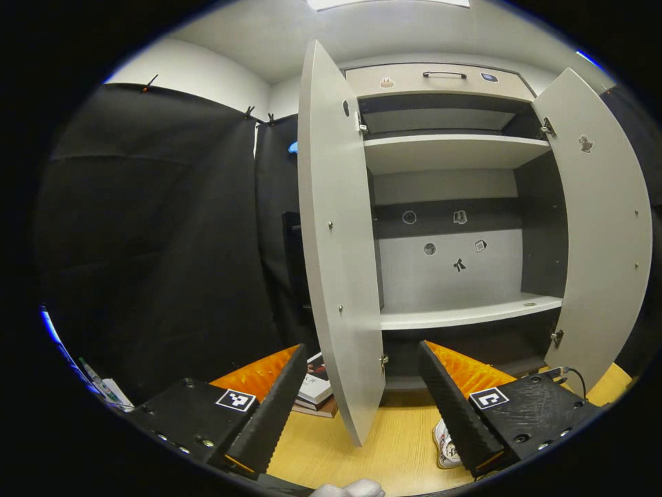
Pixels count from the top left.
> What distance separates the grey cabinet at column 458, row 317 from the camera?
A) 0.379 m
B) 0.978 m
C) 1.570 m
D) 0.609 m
A
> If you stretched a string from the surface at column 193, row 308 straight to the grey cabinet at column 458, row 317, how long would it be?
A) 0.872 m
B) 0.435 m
A
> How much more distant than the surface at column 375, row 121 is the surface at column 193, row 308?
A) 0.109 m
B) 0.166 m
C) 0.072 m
B
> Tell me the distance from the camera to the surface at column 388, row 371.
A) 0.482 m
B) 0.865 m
A
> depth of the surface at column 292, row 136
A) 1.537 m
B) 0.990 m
B
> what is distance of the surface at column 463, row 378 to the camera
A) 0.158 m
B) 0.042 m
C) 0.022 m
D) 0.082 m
D
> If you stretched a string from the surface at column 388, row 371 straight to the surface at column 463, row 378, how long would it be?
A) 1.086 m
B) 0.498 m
B
